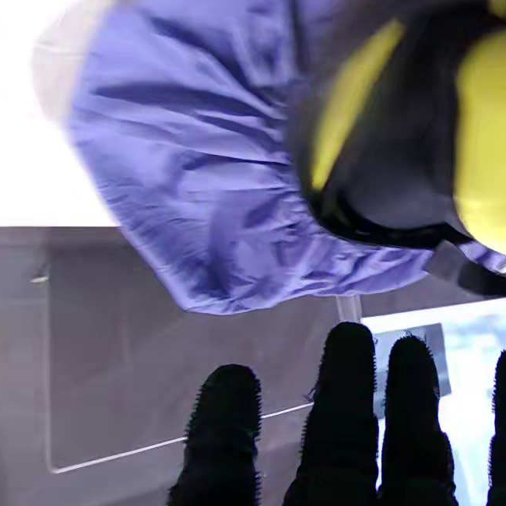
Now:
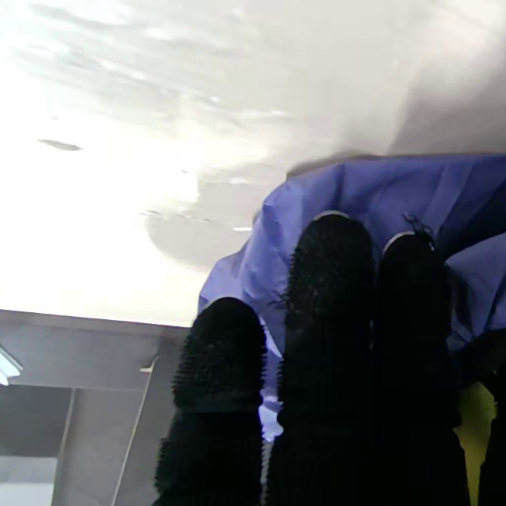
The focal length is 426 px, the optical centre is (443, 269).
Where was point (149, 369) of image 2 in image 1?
[42, 279]
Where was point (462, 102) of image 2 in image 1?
out of view
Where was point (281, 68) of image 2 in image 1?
out of view
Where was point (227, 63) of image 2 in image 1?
out of view
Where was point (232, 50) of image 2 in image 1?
out of view
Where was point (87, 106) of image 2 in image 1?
out of view
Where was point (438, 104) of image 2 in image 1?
out of view
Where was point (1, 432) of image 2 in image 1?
out of view
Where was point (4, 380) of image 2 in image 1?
out of view
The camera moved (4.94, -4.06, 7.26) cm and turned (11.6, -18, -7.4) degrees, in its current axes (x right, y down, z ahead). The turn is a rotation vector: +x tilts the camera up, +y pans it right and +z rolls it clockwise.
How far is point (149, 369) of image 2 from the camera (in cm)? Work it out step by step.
In image 1: (42, 279)
Lens distortion: too large to triangulate
Estimated depth: about 43.1 cm
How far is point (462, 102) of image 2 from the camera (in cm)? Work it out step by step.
In image 1: out of view, so can't triangulate
Estimated depth: about 10.8 cm
